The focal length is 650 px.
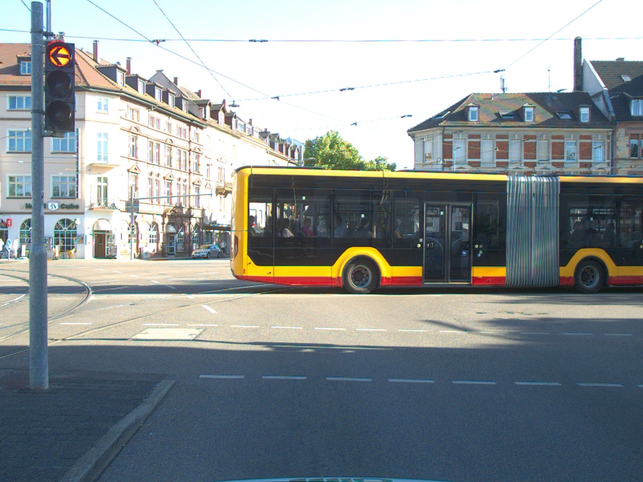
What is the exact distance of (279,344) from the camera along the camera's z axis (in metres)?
8.92

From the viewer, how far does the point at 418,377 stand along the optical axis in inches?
282

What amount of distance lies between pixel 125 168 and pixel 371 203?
45.0 meters

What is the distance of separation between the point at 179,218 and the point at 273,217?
5578 centimetres

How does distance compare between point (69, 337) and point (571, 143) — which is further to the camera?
point (571, 143)

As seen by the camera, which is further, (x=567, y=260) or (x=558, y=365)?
(x=567, y=260)

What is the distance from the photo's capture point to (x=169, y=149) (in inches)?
2707

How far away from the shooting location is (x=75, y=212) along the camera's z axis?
56.7 m

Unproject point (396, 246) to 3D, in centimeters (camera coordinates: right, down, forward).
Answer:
(201, 15, 1746)

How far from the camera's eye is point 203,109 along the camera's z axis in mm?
76364

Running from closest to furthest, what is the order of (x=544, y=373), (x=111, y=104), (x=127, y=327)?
(x=544, y=373)
(x=127, y=327)
(x=111, y=104)

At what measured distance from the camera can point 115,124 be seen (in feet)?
191

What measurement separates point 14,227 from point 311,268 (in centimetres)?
4768

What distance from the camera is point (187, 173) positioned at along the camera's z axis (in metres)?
72.5

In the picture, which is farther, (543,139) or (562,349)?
(543,139)

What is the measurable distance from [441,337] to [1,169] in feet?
182

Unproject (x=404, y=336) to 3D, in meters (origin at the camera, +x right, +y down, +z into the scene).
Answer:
(1.30, 1.42, 10.17)

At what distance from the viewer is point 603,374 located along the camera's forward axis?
25.0 ft

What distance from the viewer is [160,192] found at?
6655 centimetres

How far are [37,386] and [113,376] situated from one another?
90 cm

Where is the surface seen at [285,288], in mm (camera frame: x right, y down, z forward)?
(-1015, 1283, 18139)

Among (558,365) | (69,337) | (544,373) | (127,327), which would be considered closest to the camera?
(544,373)

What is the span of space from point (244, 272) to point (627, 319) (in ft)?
29.3
